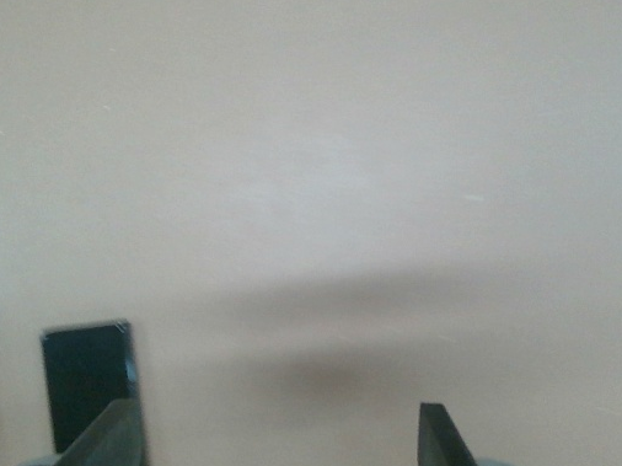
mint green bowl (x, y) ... No mint green bowl in view
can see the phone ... True
